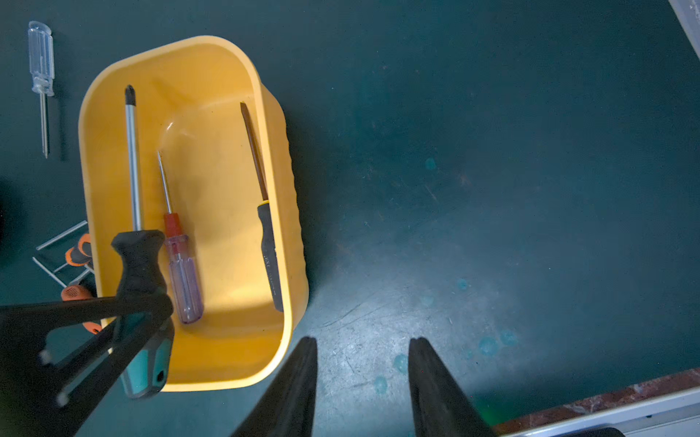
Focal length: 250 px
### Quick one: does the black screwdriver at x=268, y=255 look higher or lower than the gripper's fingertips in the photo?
Higher.

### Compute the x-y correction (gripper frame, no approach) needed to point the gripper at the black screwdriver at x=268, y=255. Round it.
Left by 8 cm, down by 4 cm.

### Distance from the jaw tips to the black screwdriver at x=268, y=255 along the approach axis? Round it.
Roughly 12 cm.

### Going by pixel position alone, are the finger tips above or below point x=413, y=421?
Above.

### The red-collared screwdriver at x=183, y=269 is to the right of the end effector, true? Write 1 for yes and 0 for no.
0

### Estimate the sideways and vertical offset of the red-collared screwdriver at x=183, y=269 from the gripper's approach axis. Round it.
Left by 18 cm, down by 7 cm.

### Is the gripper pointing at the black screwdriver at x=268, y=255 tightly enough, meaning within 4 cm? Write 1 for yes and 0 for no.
0

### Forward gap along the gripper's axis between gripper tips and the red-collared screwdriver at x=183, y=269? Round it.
Roughly 14 cm.

